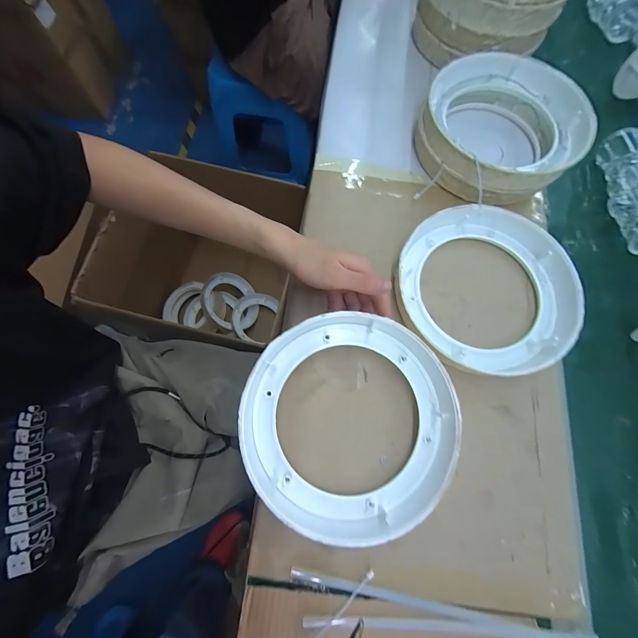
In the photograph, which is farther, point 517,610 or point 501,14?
point 501,14

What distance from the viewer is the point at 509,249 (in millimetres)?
386

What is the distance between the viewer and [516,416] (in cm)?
33.7

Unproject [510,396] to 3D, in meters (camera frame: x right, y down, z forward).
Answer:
(0.226, 0.092, 0.342)

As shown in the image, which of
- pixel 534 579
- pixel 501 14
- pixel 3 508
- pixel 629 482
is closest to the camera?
pixel 3 508

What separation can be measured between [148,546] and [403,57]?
82.4 cm

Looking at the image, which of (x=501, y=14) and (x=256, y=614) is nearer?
(x=256, y=614)

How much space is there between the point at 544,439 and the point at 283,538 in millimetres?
308

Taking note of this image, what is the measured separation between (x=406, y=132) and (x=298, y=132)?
613 mm

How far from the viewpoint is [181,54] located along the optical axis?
4.302 feet

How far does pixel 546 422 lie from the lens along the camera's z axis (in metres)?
0.33

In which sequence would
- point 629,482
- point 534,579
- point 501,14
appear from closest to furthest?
point 534,579 < point 629,482 < point 501,14

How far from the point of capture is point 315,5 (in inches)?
28.33

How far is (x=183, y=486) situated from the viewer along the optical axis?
36.2 centimetres

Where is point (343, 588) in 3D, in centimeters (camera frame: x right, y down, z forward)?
(2.3, 25.8, 27.6)

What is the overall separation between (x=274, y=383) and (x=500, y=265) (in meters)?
0.33

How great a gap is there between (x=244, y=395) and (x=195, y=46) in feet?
5.32

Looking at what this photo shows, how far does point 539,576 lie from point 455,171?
466 mm

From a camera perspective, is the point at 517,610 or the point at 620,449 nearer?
the point at 517,610

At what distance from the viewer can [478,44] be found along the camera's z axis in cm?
43.3

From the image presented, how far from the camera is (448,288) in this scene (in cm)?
38.3

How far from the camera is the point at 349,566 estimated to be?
0.28 m

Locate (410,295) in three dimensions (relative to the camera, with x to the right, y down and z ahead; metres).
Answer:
(0.114, -0.030, 0.360)
